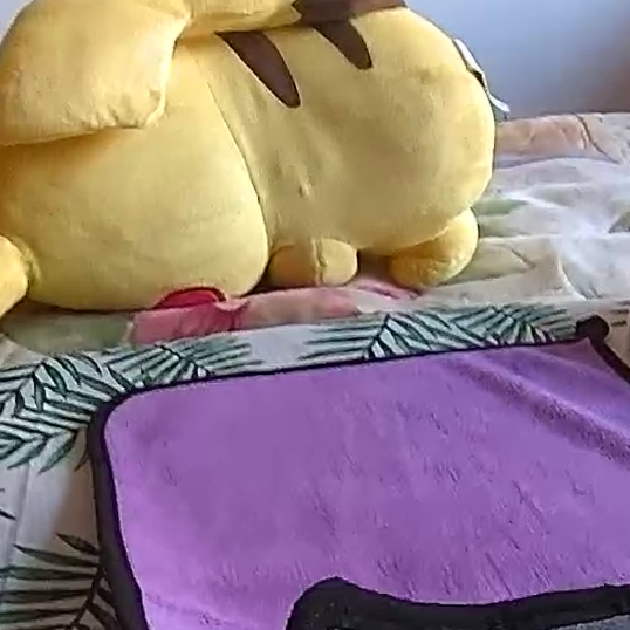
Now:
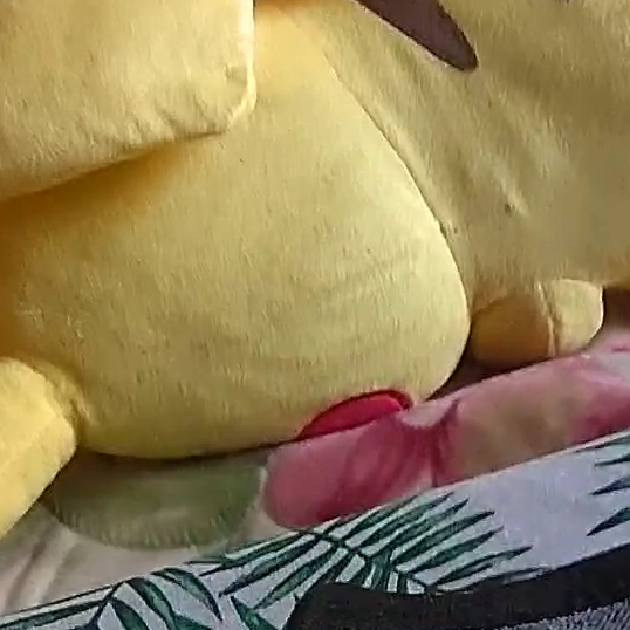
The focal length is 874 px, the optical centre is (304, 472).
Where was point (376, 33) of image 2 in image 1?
[242, 74]
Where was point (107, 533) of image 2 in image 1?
[35, 345]
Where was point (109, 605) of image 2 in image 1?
[41, 366]
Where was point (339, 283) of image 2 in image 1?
[191, 220]
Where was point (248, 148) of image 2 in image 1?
[154, 135]
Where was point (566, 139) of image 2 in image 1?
[345, 155]
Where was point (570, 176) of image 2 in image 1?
[344, 177]
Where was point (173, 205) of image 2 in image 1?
[107, 162]
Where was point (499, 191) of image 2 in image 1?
[297, 181]
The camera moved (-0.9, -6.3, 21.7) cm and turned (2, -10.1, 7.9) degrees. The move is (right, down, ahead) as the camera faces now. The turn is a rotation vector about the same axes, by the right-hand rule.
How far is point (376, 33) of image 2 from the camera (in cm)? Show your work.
Same point in image 1: (242, 74)
Lens distortion: too large to triangulate
Estimated depth ~ 30.2 cm
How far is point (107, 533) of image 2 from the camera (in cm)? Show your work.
Same point in image 1: (35, 345)
Lens distortion: too large to triangulate
Estimated depth ~ 29.1 cm
